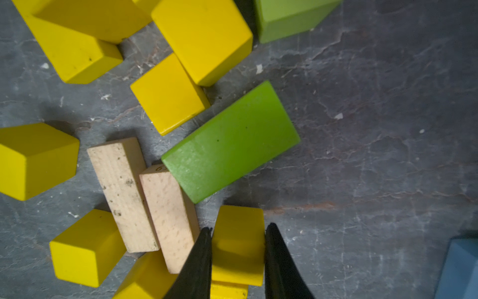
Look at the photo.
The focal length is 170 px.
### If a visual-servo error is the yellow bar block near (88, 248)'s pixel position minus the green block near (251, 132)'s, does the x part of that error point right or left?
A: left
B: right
A: left

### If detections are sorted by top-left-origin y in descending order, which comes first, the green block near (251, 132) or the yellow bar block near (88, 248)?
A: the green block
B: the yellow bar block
B: the yellow bar block

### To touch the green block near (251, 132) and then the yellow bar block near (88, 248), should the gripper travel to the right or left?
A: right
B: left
B: left

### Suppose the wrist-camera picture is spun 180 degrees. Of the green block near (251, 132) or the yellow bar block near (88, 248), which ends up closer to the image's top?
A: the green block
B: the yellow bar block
B: the yellow bar block

